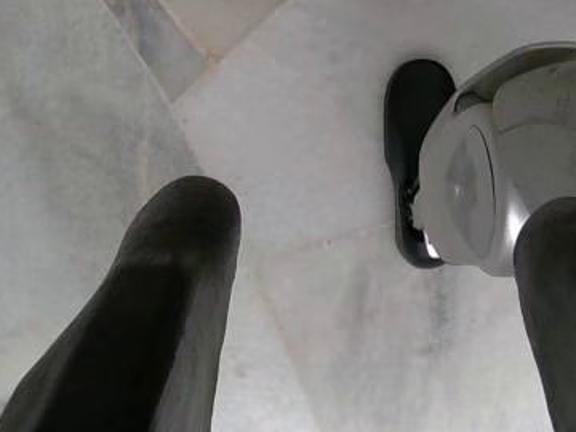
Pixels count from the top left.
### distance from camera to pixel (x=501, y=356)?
Approx. 65.1 cm.

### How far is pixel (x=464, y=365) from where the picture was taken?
Approx. 65.7 cm.

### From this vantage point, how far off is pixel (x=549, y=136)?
Approx. 19.9 cm.

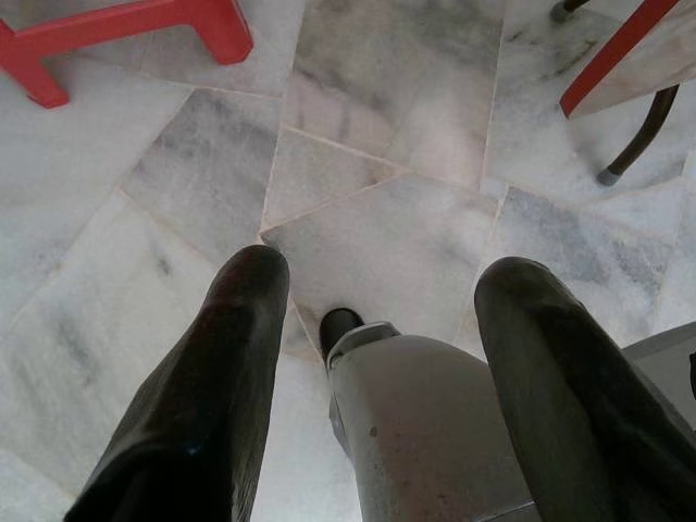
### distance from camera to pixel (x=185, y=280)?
Approx. 64.7 cm.

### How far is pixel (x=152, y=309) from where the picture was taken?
Approx. 64.2 cm.

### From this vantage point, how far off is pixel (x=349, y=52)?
Approx. 68.8 cm.

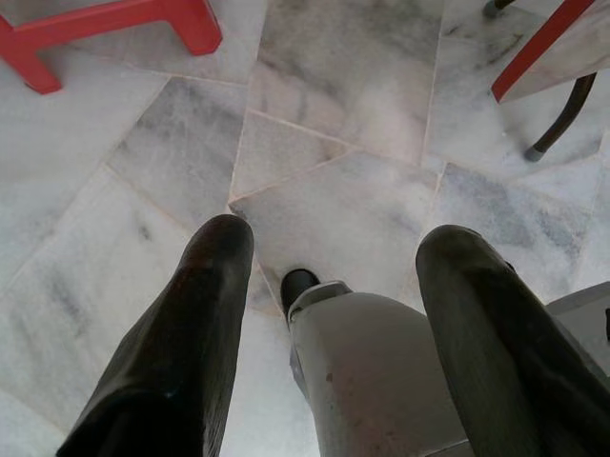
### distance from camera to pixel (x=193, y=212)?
Approx. 65.2 cm.

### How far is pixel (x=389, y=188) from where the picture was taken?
Approx. 66.5 cm.

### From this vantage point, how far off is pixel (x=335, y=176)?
Approx. 66.4 cm.

